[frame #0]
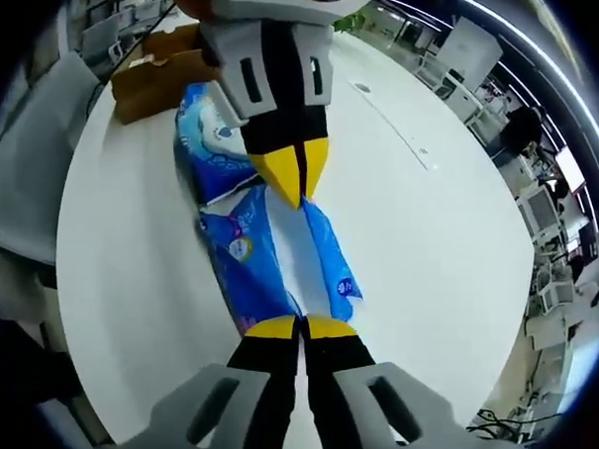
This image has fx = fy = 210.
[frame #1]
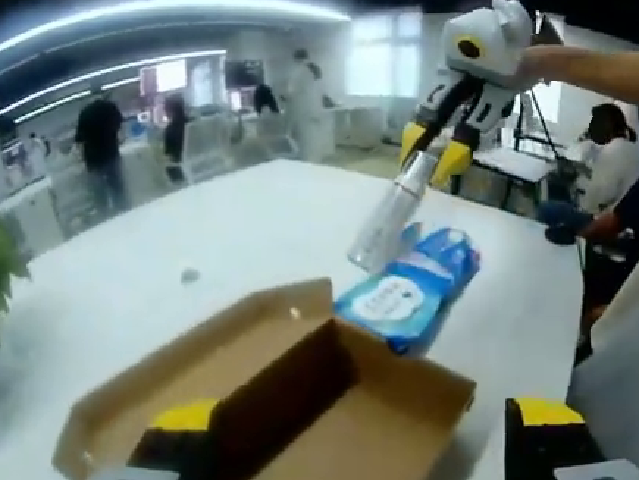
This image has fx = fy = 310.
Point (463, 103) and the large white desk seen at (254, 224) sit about 55cm from each other.
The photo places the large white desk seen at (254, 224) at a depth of 73cm.
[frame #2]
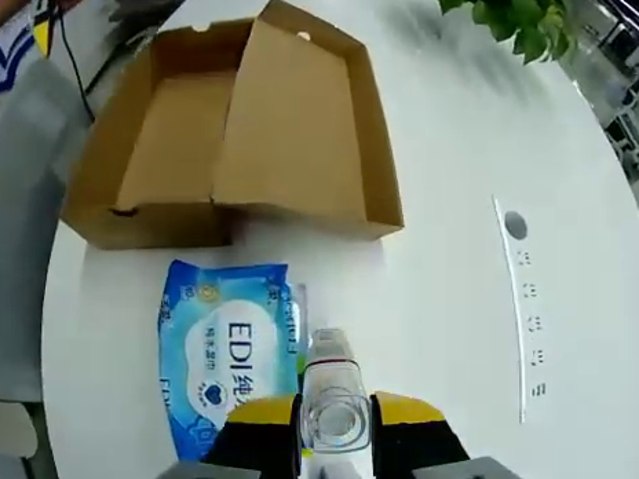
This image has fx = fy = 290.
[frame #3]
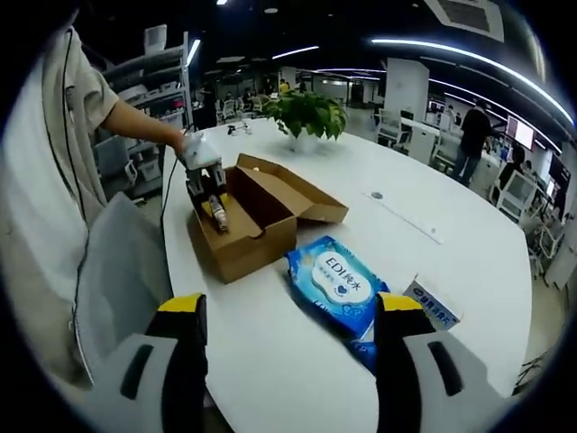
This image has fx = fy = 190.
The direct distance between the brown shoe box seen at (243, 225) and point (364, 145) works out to 90cm.
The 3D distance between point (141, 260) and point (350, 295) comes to 42cm.
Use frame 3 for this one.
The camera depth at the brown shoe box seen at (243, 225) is 44cm.
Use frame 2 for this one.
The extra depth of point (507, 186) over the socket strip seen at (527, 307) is 6cm.
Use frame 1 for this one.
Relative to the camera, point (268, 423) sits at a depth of 25cm.
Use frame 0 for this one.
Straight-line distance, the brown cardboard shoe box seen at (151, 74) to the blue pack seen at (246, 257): 28cm.
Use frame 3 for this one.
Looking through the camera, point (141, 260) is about 31cm away.
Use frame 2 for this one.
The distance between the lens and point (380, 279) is 27cm.
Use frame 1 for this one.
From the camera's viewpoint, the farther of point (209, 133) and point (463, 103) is point (209, 133).
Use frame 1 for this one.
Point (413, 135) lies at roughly 28cm from the camera.
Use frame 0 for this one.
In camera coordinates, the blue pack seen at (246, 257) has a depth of 13cm.
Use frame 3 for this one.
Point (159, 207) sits 191cm from the camera.
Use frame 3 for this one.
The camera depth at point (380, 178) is 66cm.
